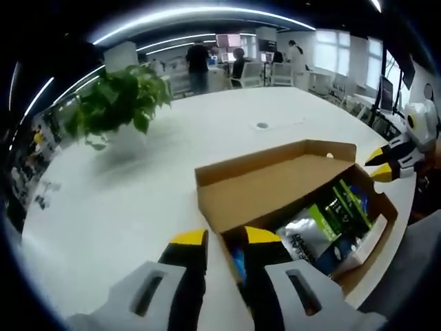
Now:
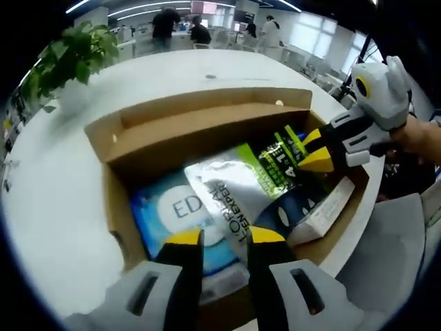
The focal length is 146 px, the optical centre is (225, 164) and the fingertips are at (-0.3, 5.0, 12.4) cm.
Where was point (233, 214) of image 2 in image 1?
[305, 255]
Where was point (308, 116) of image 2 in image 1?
[354, 169]
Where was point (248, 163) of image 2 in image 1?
[315, 218]
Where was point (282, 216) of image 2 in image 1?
[336, 253]
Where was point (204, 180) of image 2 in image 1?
[287, 234]
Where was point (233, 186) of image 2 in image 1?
[305, 236]
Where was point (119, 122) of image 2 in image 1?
[197, 178]
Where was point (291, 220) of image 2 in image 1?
[342, 255]
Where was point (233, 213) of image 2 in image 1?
[305, 254]
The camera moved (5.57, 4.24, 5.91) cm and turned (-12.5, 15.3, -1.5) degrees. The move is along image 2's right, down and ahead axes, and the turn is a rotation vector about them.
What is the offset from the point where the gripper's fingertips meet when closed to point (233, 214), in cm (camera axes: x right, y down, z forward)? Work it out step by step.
Match in image 1: (305, 255)
Lens distortion: too large to triangulate
Depth by eye ~ 14.0 cm
Right of the camera = (x - centre x) * depth / focal length = (233 - 225) * 14.0 / 146 = 0.8 cm
Down from the camera = (y - centre y) * depth / focal length = (214 - 164) * 14.0 / 146 = 4.8 cm
Offset = (right, down, depth) - fingertips = (0.8, 4.8, 14.0) - (-0.3, 5.0, 12.4) = (1.1, -0.2, 1.6) cm
If I closed now, would that point be between the fingertips? no
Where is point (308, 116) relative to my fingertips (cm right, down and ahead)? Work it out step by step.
Match in image 1: (354, 169)
Lens distortion: too large to triangulate
Depth by eye ~ 21.0 cm
Right of the camera ~ 14.0 cm
Down from the camera ~ -8.1 cm
Offset = (right, down, depth) - fingertips = (14.0, -8.1, 21.0) - (-0.3, 5.0, 12.4) = (14.3, -13.1, 8.6) cm
If I closed now, would that point be between the fingertips? no
